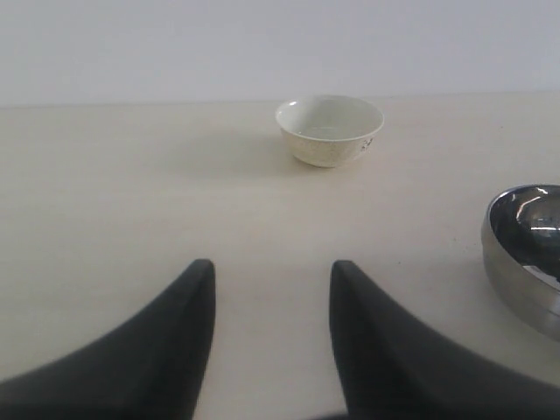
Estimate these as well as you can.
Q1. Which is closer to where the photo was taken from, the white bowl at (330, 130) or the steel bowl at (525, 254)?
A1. The steel bowl.

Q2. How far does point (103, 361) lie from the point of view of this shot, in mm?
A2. 66 millimeters.

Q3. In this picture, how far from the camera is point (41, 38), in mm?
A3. 602 millimeters.

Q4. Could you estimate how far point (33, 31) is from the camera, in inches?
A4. 23.5 inches.

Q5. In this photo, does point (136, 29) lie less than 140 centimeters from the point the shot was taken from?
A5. Yes.

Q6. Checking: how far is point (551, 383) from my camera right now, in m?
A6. 0.282 meters.

